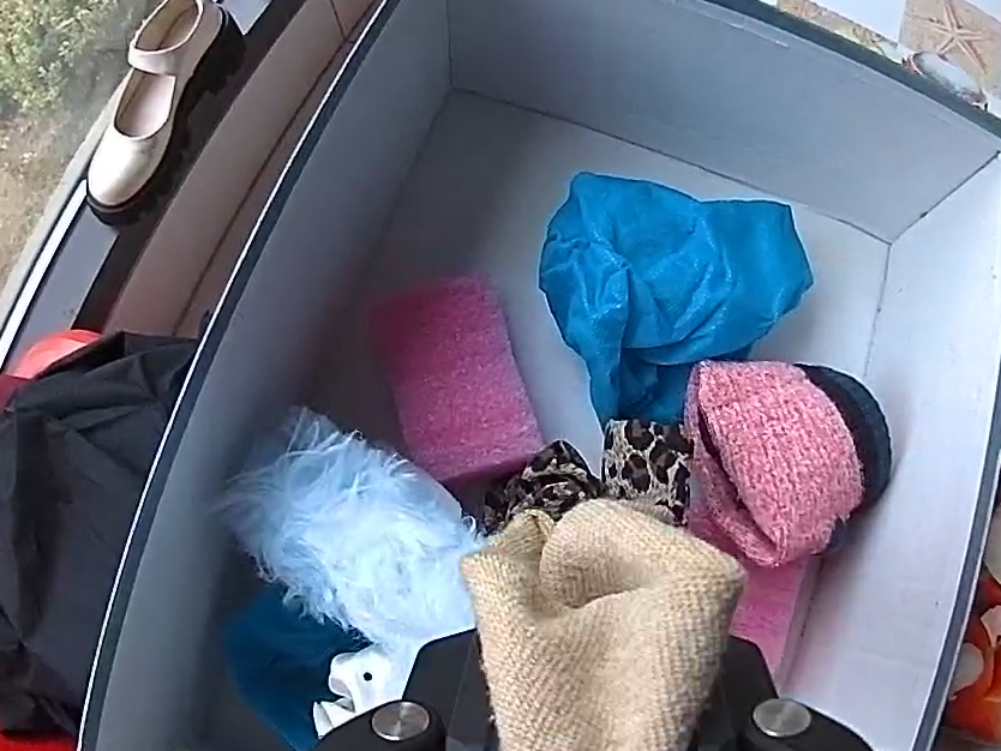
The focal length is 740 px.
In the picture, is moving to the black garment @ [41, 524] from the centre a move towards or away from the right edge? -> away from
One statement says the black garment @ [41, 524] is right of the image centre; another says it is left. Which should be accepted, the second or the first? -> the second
